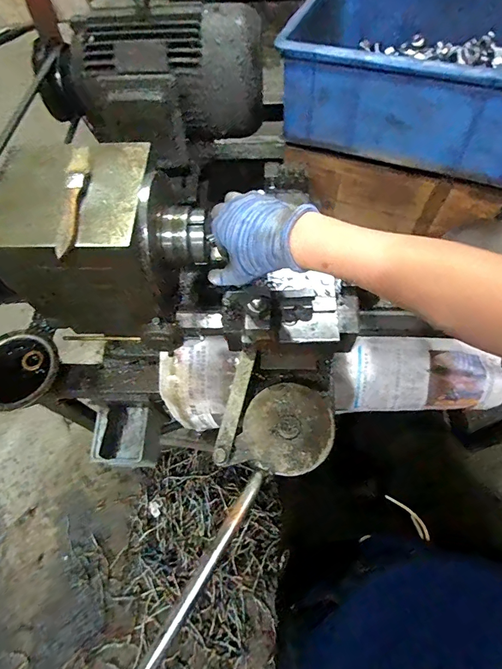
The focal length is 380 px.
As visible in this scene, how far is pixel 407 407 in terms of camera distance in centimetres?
61.1

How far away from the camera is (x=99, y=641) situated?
1095 mm

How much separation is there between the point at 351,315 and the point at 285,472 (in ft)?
0.744

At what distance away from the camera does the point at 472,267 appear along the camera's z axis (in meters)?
0.277

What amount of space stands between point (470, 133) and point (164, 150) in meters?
0.453

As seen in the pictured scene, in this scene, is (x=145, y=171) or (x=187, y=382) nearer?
(x=145, y=171)

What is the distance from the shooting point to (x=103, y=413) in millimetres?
667

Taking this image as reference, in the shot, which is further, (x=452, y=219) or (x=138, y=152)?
(x=452, y=219)

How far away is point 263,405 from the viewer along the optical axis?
43.9 centimetres

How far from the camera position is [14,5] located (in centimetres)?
76.0

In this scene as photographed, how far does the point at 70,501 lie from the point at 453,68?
147.2 centimetres

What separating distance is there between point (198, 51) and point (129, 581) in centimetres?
131.5

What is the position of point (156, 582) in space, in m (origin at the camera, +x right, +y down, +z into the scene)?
(-0.271, 0.715, 1.108)

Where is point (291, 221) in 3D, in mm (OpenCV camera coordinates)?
(37, -101, 345)

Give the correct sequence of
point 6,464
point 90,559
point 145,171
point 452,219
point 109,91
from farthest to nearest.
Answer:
1. point 6,464
2. point 90,559
3. point 452,219
4. point 109,91
5. point 145,171

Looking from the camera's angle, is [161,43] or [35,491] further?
[35,491]

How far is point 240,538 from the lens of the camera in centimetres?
109.6

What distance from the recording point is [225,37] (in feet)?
1.907

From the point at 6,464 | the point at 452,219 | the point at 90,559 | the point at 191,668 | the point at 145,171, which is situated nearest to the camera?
the point at 145,171

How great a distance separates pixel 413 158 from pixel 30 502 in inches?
55.55

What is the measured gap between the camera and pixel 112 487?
1.309 m

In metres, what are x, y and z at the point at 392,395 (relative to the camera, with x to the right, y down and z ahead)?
(0.223, 0.097, 0.607)

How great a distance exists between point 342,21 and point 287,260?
0.592 metres
